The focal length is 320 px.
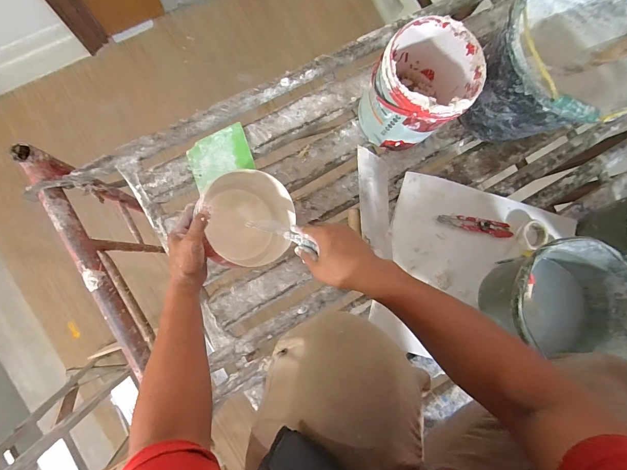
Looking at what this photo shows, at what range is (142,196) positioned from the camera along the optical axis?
2.035ft

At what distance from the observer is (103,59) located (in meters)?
2.041

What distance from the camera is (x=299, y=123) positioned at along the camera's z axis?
0.690 metres

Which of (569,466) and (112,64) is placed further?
(112,64)

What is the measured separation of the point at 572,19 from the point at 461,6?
0.801 feet

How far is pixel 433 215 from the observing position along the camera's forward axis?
0.689 meters

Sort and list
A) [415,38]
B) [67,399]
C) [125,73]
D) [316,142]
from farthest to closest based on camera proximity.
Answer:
[125,73] → [67,399] → [316,142] → [415,38]

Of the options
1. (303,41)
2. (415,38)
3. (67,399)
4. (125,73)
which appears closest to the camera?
(415,38)

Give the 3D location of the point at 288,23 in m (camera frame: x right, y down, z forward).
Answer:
(-0.184, -1.574, 2.355)

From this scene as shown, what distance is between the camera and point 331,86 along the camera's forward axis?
710mm

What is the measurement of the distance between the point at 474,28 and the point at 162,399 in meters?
0.956

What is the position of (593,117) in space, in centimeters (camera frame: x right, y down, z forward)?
(43.2, -18.1, 49.4)

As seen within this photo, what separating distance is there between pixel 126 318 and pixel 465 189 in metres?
0.759

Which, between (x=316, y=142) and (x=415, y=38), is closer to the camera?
(x=415, y=38)

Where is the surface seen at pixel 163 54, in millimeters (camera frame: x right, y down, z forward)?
(-1036, -1243, 2163)

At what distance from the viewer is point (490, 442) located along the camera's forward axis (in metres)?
0.396

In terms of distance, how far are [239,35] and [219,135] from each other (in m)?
2.087

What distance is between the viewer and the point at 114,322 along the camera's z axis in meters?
0.593

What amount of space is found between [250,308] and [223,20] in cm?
234.8

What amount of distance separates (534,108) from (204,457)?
747 mm

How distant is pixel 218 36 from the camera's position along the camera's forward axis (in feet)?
7.388

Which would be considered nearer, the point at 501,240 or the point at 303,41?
the point at 501,240

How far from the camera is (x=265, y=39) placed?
2360mm
